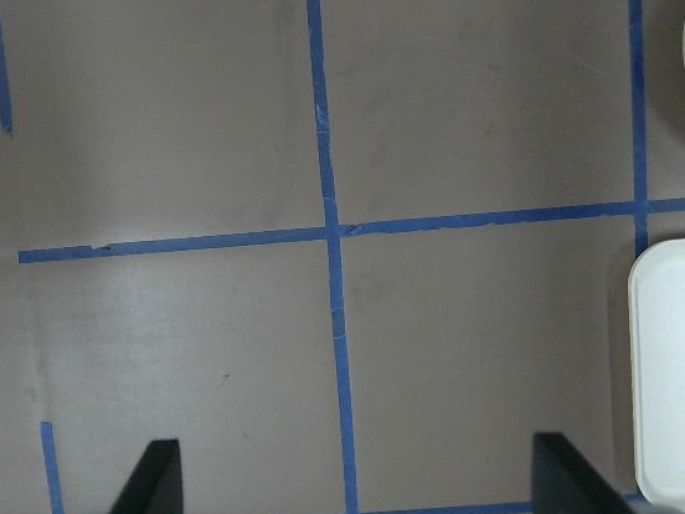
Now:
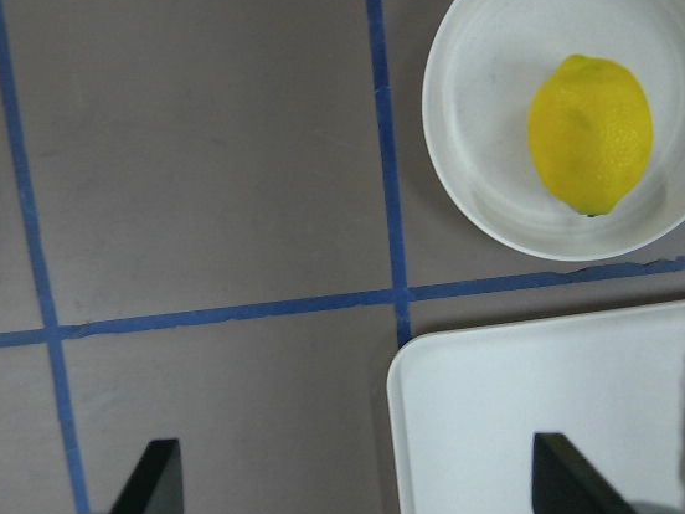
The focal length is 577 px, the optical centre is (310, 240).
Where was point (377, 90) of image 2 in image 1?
[632, 25]
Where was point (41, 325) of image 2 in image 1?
[323, 224]
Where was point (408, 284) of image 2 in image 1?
[648, 198]
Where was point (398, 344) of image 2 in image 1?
[637, 251]
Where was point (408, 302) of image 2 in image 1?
[647, 213]
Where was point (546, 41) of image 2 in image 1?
out of view
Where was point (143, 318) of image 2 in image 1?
[412, 220]
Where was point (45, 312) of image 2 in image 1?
[328, 212]
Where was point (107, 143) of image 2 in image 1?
[396, 65]
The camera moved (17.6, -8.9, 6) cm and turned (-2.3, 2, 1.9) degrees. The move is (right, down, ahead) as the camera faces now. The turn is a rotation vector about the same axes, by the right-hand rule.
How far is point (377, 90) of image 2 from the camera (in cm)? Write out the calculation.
Match in image 1: (632, 25)
Lens distortion: small
Corrected for the turn = (632, 25) rotated by (2.3, -2, -1.9) degrees = (603, -8)
Disparity in x = 603 - 377 = 226 px
Pixels from centre = 603 - 310 = 293 px
Depth = (focal length · move right - pixels from centre · move ahead) / disparity = (577 · 17.6 - 293 · 6) / 226 = (10155.2 - 1758) / 226 = 8397.2 / 226 = 37.2 cm
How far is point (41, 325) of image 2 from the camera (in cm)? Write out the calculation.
Match in image 1: (323, 224)
Lens distortion: small
Corrected for the turn = (323, 224) rotated by (2.3, -2, -1.9) degrees = (302, 201)
Disparity in x = 302 - 41 = 261 px
Pixels from centre = 302 - 310 = -8 px
Depth = (focal length · move right - pixels from centre · move ahead) / disparity = (577 · 17.6 - (-8) · 6) / 261 = (10155.2 - (-48)) / 261 = 10203.2 / 261 = 39.1 cm
